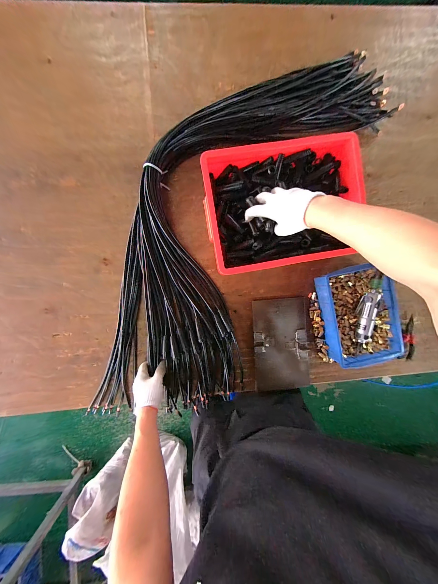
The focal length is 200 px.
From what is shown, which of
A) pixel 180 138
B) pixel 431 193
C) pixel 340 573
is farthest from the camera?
pixel 431 193

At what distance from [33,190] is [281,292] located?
0.824m

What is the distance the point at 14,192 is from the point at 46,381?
59.4cm

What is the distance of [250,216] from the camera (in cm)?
48.9

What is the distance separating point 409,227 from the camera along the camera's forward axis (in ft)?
0.916

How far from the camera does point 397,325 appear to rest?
1.960 ft

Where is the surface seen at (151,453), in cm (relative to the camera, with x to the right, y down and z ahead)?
(-15.0, 35.9, 44.4)

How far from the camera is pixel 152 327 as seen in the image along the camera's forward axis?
24.02 inches

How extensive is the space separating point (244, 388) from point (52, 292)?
2.227 feet

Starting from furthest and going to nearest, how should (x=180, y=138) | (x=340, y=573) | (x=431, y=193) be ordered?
(x=431, y=193), (x=180, y=138), (x=340, y=573)

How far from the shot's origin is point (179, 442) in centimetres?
130.1

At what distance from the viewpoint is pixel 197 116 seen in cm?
55.0

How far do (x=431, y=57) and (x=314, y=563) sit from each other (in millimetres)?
1280

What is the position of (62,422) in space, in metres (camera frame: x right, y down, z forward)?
(-1.187, 0.987, 1.512)

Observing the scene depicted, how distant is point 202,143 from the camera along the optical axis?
0.594 metres

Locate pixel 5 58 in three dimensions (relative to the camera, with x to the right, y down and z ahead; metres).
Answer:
(-0.590, -0.644, 0.550)

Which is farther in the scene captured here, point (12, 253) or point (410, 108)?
point (410, 108)

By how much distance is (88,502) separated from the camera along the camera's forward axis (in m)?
1.168

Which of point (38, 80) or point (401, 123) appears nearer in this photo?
point (38, 80)

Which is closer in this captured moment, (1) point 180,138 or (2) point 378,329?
(1) point 180,138

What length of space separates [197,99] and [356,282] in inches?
29.27

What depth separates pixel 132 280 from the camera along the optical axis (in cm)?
60.9

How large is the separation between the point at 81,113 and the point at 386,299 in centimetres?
105.4
